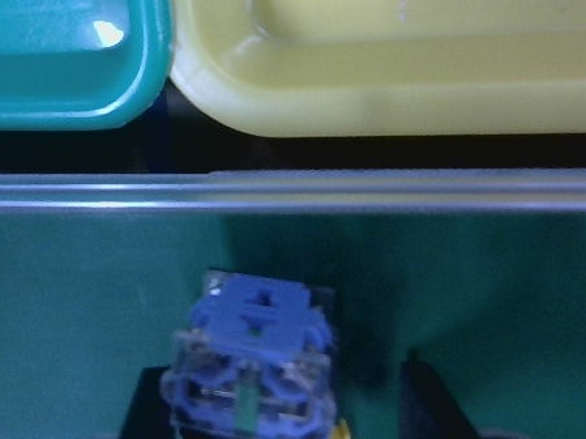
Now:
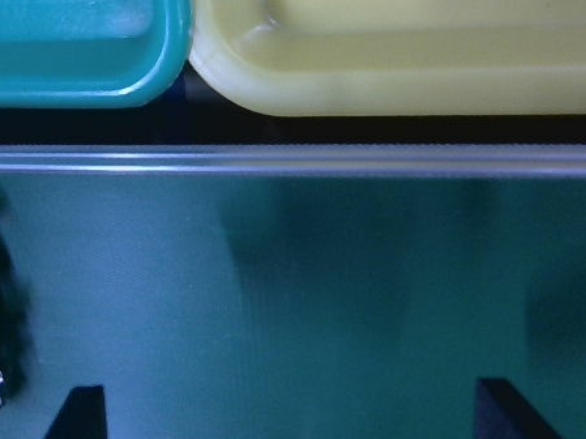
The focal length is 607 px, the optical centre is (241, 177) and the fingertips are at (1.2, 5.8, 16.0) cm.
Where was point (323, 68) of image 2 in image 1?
[319, 84]
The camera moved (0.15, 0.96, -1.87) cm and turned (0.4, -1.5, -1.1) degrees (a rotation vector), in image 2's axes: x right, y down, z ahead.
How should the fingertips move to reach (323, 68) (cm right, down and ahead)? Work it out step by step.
Match in image 1: (319, 84)
Lens distortion: small
Without the rotation = (319, 84) rotated by (-0.4, 1.5, 1.1) degrees = (337, 90)
Shift in y = 90 − 68 = 22 px
Pixels from centre = 90 − 177 = -87 px
Depth = (focal length × move down − pixels from centre × move ahead) ÷ shift = (607 × 0.96 − (-87) × (-1.87)) ÷ 22 = (582.72 − 162.69) ÷ 22 = 420.03 ÷ 22 = 19.1 cm
Right of the camera = (x − centre x) × depth ÷ focal length = (323 − 241) × 19.1 ÷ 607 = 2.6 cm
Down from the camera = (y − centre y) × depth ÷ focal length = (68 − 177) × 19.1 ÷ 607 = -3.4 cm
Offset = (right, down, depth) − fingertips = (2.6, -3.4, 19.1) − (1.2, 5.8, 16.0) = (1.4, -9.2, 3.1) cm
Would the fingertips close on that exact spot? no
